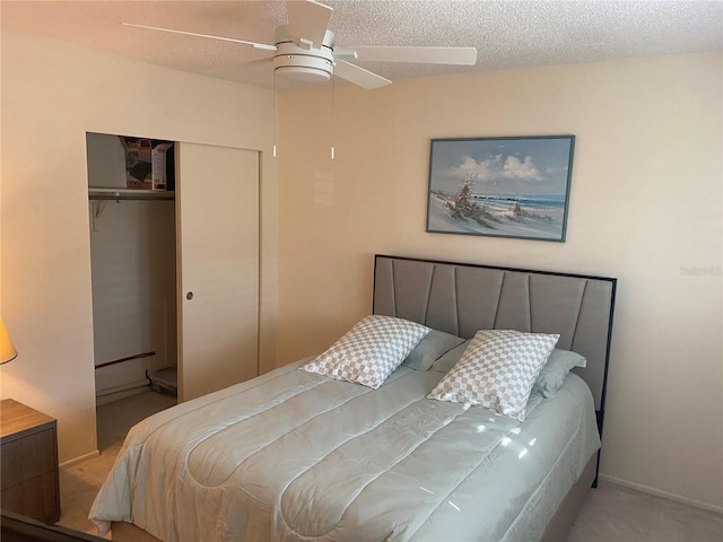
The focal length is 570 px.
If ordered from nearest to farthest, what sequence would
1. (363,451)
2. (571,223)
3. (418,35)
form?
(363,451) < (418,35) < (571,223)

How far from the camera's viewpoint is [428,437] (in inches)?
91.9

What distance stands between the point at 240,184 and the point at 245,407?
198 cm

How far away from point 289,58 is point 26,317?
1997 millimetres

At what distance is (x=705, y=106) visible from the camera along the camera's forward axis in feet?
9.22

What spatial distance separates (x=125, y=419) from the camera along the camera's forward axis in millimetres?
3895

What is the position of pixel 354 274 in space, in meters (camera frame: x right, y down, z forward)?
(-0.05, 0.03, 4.04)

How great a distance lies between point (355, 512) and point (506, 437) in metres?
0.81

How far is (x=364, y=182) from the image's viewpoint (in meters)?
3.91

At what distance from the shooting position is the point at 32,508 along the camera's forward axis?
8.59 ft

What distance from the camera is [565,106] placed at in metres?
3.17

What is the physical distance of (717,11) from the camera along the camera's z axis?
2.22 metres

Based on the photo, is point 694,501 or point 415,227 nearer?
point 694,501

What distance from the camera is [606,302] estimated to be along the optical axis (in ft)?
9.95

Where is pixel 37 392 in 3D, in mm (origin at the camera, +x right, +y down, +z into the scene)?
(-1733, 650, 3055)

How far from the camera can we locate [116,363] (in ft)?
14.0

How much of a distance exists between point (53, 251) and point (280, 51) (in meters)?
1.78

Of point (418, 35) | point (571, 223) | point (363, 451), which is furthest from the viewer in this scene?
point (571, 223)

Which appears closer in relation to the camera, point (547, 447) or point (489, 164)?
point (547, 447)

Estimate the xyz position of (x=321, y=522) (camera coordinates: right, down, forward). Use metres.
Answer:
(-0.13, 0.81, 1.84)

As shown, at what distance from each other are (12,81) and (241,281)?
190cm

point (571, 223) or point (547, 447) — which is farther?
point (571, 223)

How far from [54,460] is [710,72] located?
3656 mm
